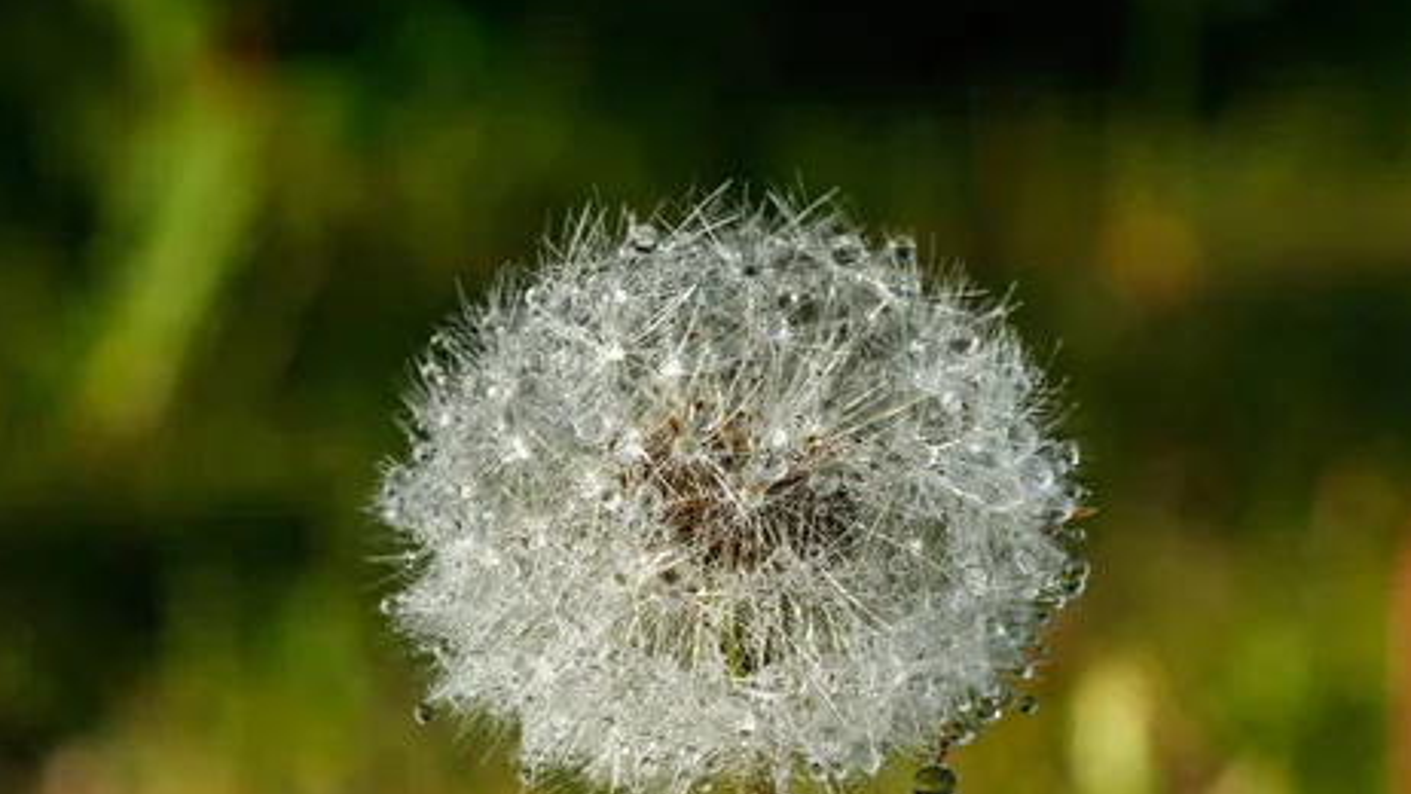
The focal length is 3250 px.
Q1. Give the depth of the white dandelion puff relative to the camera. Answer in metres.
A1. 0.198 m

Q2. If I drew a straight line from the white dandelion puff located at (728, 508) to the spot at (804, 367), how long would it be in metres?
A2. 0.014 m

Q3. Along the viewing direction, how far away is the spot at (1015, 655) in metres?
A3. 0.202 m

